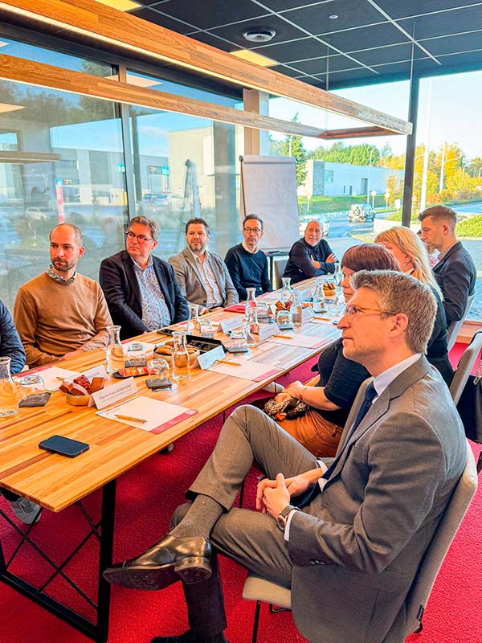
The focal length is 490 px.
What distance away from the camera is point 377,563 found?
114 centimetres

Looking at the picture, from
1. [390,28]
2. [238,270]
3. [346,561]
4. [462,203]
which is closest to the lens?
[346,561]

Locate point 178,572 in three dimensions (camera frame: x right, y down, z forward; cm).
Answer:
(-17, 70, 135)

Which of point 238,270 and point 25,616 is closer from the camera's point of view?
point 25,616

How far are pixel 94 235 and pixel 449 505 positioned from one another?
4.29m

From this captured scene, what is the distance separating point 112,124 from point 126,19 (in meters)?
3.06

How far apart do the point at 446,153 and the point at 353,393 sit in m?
4.74

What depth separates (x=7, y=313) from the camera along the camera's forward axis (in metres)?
2.69

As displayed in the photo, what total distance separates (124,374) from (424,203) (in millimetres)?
4999

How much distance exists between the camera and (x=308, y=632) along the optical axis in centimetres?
127

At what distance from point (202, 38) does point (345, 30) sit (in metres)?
1.23

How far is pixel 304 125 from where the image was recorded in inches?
175

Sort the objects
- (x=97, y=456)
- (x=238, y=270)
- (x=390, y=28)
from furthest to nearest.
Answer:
1. (x=238, y=270)
2. (x=390, y=28)
3. (x=97, y=456)

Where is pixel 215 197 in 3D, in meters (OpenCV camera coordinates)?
(-0.32, -1.58, 6.22)

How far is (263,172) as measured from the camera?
19.2ft

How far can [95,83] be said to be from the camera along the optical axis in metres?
2.41

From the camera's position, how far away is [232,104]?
6348 millimetres

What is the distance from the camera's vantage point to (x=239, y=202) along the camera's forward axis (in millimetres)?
6469

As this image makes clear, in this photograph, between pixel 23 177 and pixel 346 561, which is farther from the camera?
pixel 23 177

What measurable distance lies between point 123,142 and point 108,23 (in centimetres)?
316

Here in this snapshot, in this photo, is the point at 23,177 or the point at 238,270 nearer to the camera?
the point at 23,177

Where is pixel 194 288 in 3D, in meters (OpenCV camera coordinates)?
(-0.42, -0.30, 4.35)

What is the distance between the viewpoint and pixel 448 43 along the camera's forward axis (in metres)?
4.41
